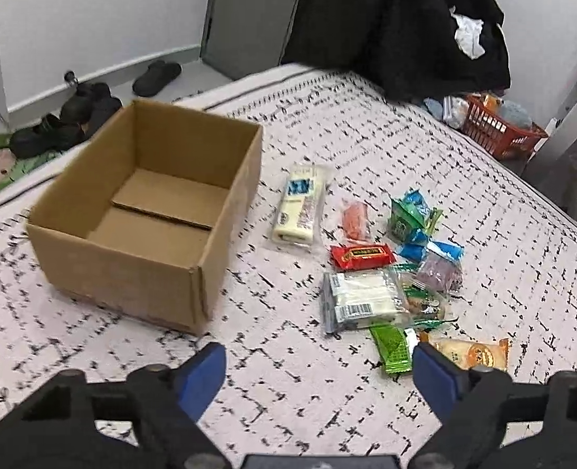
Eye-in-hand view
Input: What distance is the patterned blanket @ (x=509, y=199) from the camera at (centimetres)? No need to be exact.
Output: Somewhere near 57 cm.
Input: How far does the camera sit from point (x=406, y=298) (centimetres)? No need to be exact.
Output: Maybe 37 cm.
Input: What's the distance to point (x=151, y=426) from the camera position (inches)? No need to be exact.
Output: Around 3 in.
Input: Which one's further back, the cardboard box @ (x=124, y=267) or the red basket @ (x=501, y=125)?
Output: Probably the red basket.
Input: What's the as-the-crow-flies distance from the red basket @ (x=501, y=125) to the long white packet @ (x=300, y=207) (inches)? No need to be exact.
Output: About 19 in apart.
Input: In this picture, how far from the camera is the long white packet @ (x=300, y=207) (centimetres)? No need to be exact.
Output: Approximately 43 cm.
